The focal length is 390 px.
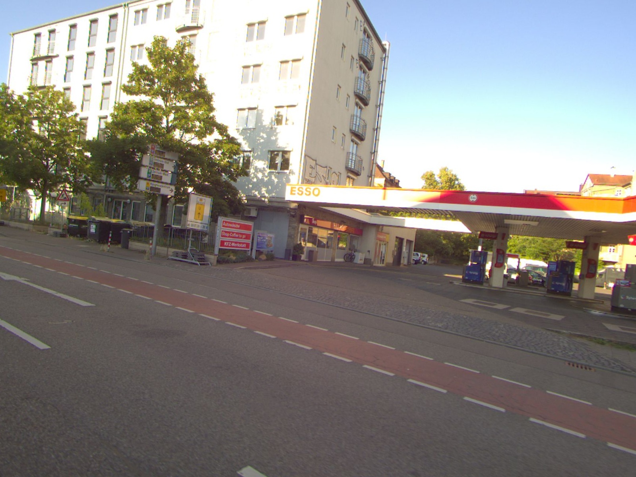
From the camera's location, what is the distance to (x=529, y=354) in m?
8.46

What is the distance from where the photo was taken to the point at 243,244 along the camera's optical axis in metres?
20.0

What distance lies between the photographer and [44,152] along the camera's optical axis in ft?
85.3

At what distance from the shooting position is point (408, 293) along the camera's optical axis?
16.0 m

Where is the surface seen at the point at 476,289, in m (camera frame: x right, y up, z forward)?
(8.85, -2.76, 22.42)

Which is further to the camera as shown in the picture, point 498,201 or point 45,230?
point 45,230

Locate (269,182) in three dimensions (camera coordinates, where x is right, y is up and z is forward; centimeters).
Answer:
(-315, 343, 2508)

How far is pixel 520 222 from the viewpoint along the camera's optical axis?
21.1 m

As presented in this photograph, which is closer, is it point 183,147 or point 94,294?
point 94,294

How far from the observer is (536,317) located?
1385cm

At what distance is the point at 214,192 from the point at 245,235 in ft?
9.76

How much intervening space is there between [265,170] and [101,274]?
15167 mm

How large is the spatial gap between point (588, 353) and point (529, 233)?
18.7 m

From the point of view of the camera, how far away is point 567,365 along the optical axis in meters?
8.16

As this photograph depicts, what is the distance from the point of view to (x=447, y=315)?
11.5 metres

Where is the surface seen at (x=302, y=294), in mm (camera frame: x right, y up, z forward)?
(-527, -1773, 12798)

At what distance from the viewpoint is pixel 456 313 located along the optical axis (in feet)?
39.0

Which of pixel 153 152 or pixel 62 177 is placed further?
pixel 62 177

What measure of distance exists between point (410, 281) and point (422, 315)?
10.8 metres

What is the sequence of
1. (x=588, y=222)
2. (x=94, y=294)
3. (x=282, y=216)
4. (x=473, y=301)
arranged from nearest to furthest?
(x=94, y=294) → (x=473, y=301) → (x=588, y=222) → (x=282, y=216)

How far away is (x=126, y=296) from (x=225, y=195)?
44.5 feet

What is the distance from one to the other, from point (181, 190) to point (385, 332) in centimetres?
1613

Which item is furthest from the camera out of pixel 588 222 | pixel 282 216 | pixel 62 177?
pixel 62 177
